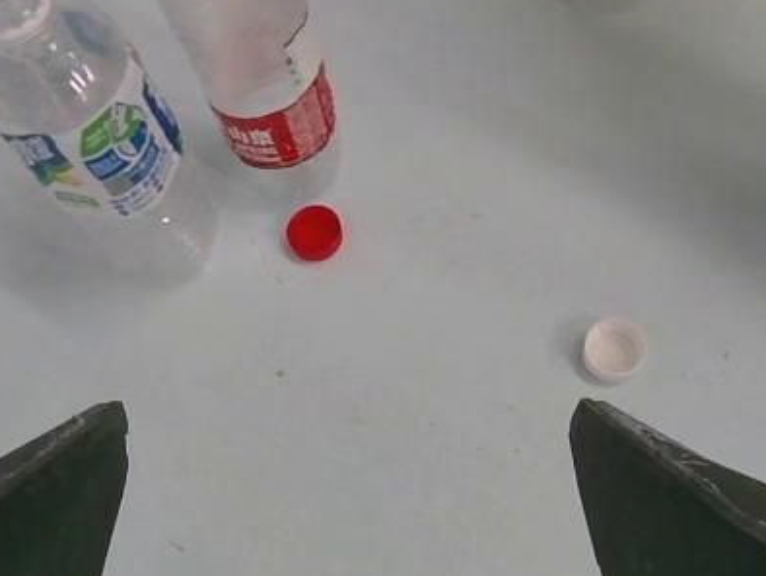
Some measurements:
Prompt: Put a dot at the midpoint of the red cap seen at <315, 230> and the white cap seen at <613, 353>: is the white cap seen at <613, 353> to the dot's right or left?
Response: right

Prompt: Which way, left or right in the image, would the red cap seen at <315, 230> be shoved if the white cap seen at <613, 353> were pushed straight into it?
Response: left

